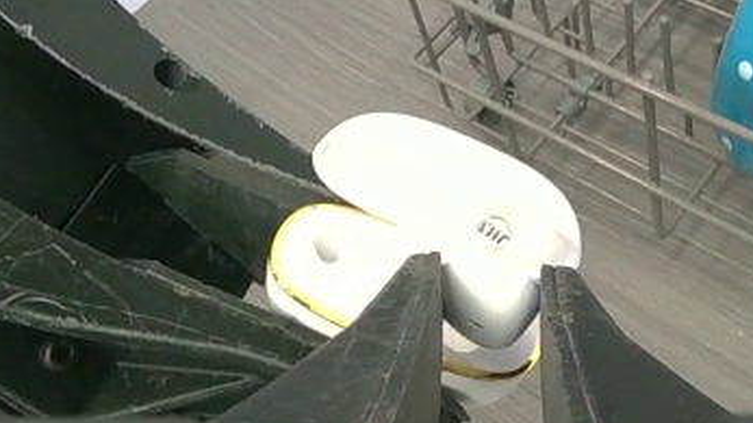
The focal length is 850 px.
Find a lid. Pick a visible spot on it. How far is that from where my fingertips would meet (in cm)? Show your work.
Where the fingertips would meet: at (488, 290), depth ≈ 14.9 cm
Lid: at (411, 172), depth ≈ 15.9 cm
Forward = object depth - fingertip depth = 15.9 - 14.9 = 1.0 cm
Right of the fingertips ≈ -1.5 cm
Down from the fingertips ≈ -2.1 cm
Straight-line distance = √(forward² + right² + down²) = √(1.0² + (-1.5)² + (-2.1)²) = 2.8 cm
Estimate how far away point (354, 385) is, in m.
0.09
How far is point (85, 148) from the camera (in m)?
0.18
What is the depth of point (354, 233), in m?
0.16
